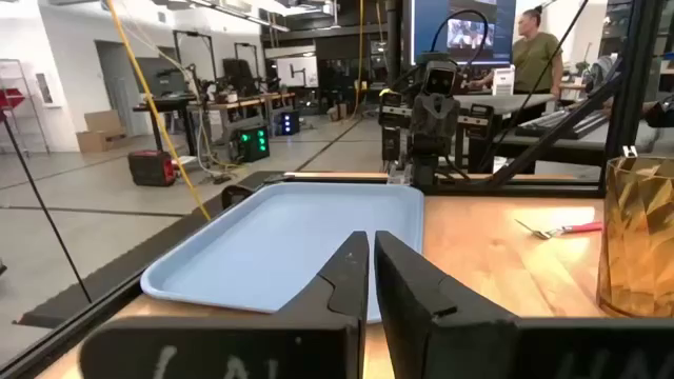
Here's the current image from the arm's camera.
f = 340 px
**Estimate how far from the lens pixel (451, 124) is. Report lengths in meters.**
0.540 m.

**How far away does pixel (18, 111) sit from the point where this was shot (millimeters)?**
5370 mm.

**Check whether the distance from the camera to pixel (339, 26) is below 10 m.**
Yep.

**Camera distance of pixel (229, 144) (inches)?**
196.4 in.

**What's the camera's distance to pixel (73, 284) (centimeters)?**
207.8 cm.

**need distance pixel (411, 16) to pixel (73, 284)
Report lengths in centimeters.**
240.9 cm.

